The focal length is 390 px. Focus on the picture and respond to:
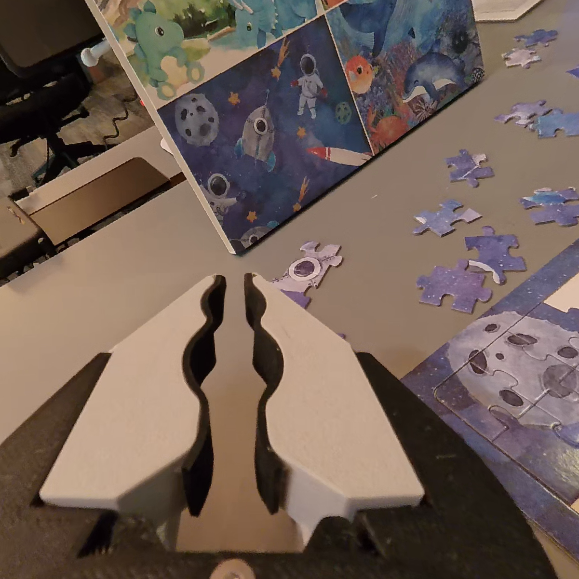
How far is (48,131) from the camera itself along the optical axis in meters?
1.804

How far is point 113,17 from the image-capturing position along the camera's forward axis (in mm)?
228

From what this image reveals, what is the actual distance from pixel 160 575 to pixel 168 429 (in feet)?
0.093

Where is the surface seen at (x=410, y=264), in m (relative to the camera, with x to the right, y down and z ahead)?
(0.073, -0.013, 0.262)

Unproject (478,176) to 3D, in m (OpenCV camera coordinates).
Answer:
(0.132, -0.078, 0.309)

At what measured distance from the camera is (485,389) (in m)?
0.194

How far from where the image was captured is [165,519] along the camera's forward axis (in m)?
0.066

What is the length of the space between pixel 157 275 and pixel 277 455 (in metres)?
0.258

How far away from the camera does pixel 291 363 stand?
0.093 meters

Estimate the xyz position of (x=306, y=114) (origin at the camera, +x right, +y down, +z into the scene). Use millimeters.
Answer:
(9, -129, 310)

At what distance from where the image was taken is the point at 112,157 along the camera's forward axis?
48.2 centimetres

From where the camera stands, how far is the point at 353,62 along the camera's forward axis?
0.327 meters

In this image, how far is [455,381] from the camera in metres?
0.199

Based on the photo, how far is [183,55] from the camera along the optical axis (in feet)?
0.832
